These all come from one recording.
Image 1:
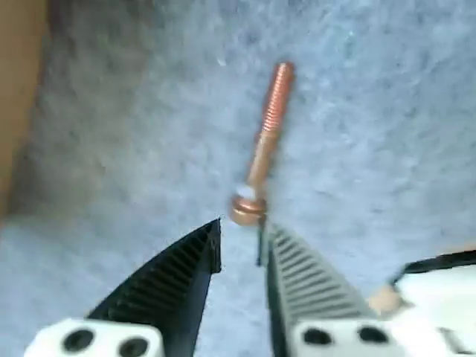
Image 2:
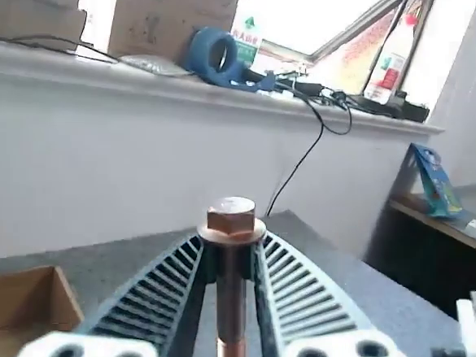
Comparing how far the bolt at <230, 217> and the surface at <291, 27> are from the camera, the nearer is the bolt at <230, 217>.
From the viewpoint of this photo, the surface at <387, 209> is 1.275 m away.
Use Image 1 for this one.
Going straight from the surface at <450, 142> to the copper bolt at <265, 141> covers 0.089 m.
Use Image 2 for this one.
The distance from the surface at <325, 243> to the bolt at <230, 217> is 0.718 m.
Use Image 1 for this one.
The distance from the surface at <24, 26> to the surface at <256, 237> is 0.133 m.
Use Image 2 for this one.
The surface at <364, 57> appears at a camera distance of 1.283 m.
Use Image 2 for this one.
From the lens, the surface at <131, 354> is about 0.072 m away.
